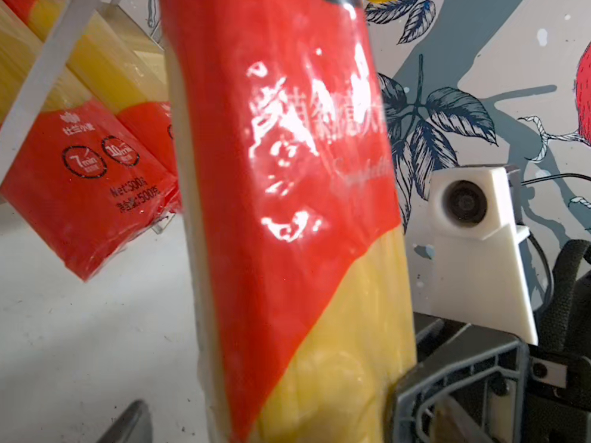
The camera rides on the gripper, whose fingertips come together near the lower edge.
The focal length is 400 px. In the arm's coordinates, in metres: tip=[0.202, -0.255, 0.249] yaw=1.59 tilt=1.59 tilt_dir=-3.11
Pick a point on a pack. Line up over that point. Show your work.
Pack: pixel (277, 146)
Going straight down, the gripper lands at: (285, 417)
Offset right in the picture ≈ -0.035 m
Offset up in the picture ≈ 0.021 m
Picture right, in the arm's axes = (cos(yaw), sin(yaw)) = (cos(1.59), sin(1.59)) = (-0.019, 1.000)
Picture up, in the arm's axes = (-sin(yaw), cos(yaw)) = (-1.000, -0.019)
Move = offset right × picture right + offset up × picture up = -0.035 × (-0.019, 1.000) + 0.021 × (-1.000, -0.019) = (-0.020, -0.035) m
New position = tip + move = (0.202, -0.255) + (-0.020, -0.035) = (0.182, -0.290) m
Distance to move = √((-0.020)² + (-0.035)²) = 0.040 m
Already lined up (within 0.02 m)? 0.040 ≥ 0.02, so no
